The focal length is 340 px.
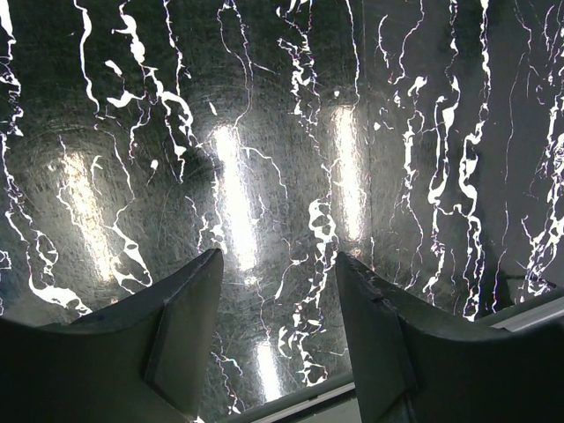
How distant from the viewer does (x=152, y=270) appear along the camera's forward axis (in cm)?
27.3

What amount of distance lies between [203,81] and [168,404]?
0.219 meters

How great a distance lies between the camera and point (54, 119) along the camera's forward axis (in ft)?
0.731

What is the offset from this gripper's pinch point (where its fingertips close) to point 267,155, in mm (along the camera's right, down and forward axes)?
(-11, -67, 129)

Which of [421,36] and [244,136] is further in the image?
[421,36]

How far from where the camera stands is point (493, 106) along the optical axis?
0.340 m

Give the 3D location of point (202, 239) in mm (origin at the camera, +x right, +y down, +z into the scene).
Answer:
(-66, 20, 279)

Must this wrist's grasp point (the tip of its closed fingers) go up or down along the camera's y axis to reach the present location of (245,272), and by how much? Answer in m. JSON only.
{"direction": "down", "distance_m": 0.031}

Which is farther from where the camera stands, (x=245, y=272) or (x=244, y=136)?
(x=245, y=272)

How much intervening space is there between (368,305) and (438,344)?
4.2 cm

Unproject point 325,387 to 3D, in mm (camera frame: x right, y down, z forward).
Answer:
(46, 187, 371)

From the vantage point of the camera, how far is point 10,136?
0.218m

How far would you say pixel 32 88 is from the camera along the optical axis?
0.215m

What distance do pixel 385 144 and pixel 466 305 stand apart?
0.237 m

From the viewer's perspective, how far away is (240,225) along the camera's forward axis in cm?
28.6

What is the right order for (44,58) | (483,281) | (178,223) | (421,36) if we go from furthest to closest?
(483,281), (421,36), (178,223), (44,58)

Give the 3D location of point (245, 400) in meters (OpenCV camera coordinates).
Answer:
(-0.038, 0.185, 0.340)

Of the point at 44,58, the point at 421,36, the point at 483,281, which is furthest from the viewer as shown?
the point at 483,281

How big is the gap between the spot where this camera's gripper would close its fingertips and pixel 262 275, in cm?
16.2

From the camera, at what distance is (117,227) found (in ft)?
0.836

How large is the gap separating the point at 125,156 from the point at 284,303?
0.186 metres

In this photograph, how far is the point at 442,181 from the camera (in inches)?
13.60

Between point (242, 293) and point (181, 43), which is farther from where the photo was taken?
point (242, 293)

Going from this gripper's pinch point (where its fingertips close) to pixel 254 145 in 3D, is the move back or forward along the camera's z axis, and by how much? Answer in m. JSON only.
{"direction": "forward", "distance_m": 0.123}

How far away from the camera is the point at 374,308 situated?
88mm

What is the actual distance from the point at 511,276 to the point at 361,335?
0.415m

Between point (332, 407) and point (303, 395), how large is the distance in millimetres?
45
